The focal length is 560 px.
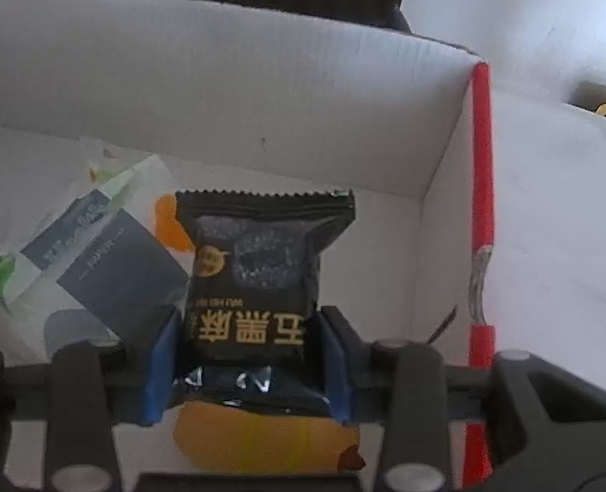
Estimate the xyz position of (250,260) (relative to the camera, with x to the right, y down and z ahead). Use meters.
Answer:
(-0.013, 0.004, 0.141)

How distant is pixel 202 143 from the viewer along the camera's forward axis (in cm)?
30.7

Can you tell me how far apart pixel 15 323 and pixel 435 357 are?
0.195m

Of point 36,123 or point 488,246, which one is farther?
point 36,123

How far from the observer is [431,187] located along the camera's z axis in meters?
0.298

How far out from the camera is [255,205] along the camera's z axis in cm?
15.3

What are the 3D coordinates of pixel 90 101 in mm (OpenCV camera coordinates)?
(-117, -79, 289)

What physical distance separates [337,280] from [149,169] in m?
0.111

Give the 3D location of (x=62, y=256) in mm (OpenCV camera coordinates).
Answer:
(-104, 6, 231)

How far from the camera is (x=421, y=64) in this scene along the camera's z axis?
0.234m

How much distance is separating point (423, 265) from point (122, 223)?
0.147 meters

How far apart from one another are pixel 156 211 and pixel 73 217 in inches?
1.54

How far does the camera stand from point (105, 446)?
0.212ft

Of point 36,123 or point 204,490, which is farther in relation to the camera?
point 36,123

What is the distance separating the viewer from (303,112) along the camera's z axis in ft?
0.901

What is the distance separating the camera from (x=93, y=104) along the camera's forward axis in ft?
0.957

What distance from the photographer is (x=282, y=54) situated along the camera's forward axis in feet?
0.801

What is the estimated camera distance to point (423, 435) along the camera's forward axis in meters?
0.071

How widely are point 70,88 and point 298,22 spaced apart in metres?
0.138

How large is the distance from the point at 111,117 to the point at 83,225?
0.086m

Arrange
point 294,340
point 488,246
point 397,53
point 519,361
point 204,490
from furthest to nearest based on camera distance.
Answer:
point 397,53 > point 488,246 > point 294,340 > point 519,361 > point 204,490

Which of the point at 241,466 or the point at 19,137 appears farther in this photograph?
the point at 19,137

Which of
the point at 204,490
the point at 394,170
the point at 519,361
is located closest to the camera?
the point at 204,490
